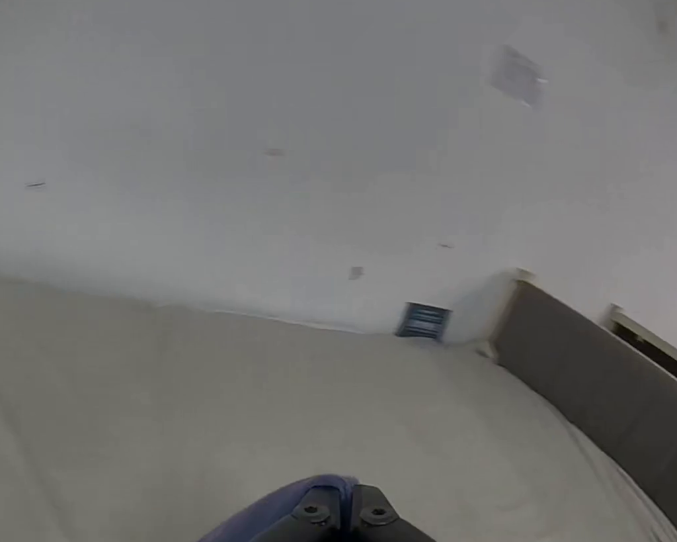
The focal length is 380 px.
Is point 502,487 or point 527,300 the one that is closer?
point 502,487

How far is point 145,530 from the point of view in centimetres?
35.7

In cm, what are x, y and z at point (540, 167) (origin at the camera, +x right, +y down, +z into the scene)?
(71.7, -39.1, 120.8)

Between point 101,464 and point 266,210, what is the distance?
0.755 metres

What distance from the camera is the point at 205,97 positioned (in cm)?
88.2

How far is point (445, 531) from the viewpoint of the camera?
48.7 cm

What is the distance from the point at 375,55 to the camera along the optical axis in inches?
37.42

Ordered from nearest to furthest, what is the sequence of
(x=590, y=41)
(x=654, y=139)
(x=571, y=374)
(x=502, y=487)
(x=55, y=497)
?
(x=55, y=497) < (x=502, y=487) < (x=571, y=374) < (x=590, y=41) < (x=654, y=139)

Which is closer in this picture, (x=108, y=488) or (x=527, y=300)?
(x=108, y=488)

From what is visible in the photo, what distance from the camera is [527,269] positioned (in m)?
1.346

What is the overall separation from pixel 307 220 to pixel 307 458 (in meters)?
0.668

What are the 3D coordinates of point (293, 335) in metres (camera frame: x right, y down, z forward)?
(-0.125, 0.174, 1.014)

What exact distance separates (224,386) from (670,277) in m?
2.428

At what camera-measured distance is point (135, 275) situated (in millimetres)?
970

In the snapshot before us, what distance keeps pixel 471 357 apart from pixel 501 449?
0.513 m

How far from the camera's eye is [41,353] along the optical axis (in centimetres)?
58.3

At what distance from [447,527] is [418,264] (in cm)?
84.0

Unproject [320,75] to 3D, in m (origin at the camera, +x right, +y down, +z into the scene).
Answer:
(-0.050, -0.529, 0.937)

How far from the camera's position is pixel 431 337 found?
1.323m

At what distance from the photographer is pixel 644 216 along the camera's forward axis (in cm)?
144.6

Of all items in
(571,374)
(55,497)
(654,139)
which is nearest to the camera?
(55,497)

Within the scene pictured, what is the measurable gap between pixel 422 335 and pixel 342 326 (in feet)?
1.006

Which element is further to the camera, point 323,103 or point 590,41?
point 590,41
